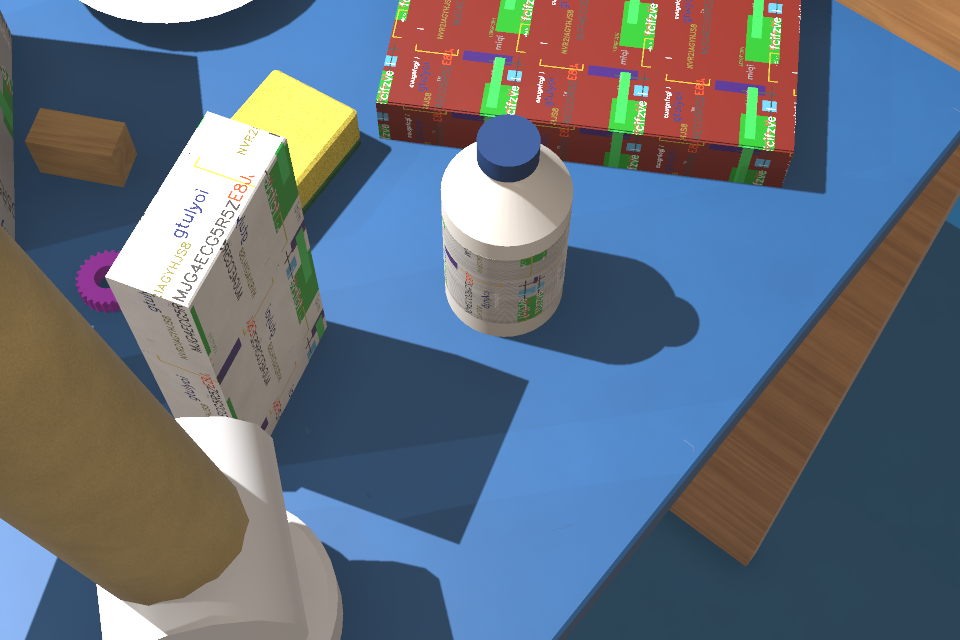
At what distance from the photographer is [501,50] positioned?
775 millimetres

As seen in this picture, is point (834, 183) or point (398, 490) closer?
point (398, 490)

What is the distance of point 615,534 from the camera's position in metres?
0.672

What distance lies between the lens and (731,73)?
0.767 m

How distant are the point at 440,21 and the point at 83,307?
26.3 centimetres

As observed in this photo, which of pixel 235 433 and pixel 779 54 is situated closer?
pixel 235 433

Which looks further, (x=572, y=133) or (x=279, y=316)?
(x=572, y=133)

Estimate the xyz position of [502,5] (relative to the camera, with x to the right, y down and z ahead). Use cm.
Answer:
(1.3, -18.7, 79.1)

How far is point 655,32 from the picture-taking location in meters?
0.781

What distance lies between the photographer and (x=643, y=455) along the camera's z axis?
0.693 metres

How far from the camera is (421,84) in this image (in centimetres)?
76.3

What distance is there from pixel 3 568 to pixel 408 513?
20.3 cm

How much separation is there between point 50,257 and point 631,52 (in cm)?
35.1

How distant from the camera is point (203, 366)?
58.7 cm

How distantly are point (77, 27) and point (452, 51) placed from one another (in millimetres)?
242

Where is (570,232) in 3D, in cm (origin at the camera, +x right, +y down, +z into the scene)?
(5.1, -5.0, 75.7)

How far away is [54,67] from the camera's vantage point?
2.668 feet

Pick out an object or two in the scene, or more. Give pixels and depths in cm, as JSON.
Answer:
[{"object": "block", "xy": [81, 147], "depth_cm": 74.8}]
